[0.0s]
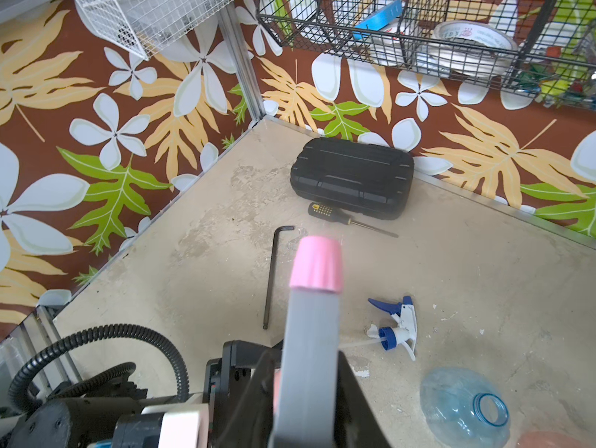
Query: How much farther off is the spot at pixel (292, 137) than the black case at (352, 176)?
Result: 207 mm.
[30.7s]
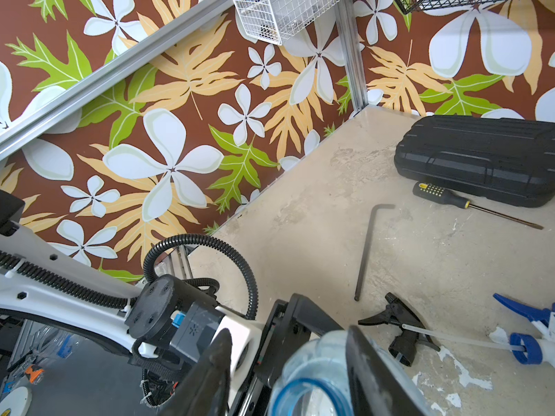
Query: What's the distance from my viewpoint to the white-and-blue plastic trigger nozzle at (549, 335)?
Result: Roughly 268 mm.
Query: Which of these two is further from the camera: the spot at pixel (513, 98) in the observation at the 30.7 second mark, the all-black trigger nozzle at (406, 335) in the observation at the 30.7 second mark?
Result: The spot at pixel (513, 98) in the observation at the 30.7 second mark is the farther one.
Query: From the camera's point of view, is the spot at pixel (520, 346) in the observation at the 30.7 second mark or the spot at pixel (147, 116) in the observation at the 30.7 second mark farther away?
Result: The spot at pixel (147, 116) in the observation at the 30.7 second mark is further.
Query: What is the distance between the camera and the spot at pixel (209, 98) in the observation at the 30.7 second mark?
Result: Its depth is about 573 mm.
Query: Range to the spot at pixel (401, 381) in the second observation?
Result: The spot at pixel (401, 381) in the second observation sits about 137 mm away.
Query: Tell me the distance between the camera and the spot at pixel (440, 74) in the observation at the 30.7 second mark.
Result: Looks like 530 mm.
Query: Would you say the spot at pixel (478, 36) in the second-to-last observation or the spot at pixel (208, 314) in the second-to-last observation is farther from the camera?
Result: The farther one is the spot at pixel (208, 314) in the second-to-last observation.
